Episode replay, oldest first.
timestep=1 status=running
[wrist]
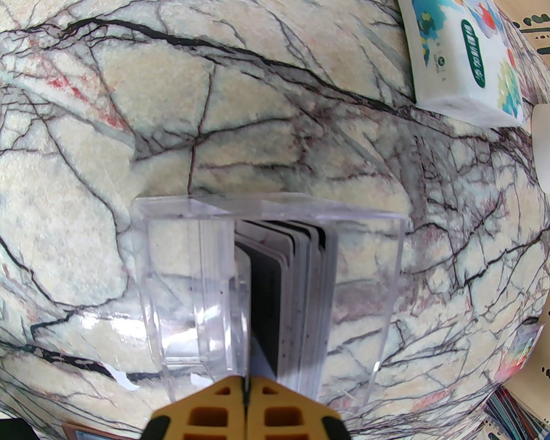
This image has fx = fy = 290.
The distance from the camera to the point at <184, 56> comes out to fourteen centimetres.
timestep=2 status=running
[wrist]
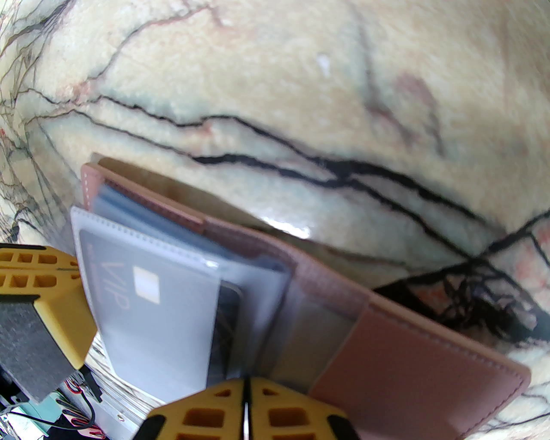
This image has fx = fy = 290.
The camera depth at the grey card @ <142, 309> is eight centimetres.
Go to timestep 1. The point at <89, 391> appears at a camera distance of seventeen centimetres.
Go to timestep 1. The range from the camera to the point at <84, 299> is fifteen centimetres.
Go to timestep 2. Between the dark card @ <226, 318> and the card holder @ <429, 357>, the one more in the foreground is the card holder.
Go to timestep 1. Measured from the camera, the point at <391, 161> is sixteen centimetres away.
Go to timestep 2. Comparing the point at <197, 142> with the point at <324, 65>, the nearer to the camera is the point at <324, 65>.
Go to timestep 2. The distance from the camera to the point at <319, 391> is seven centimetres.
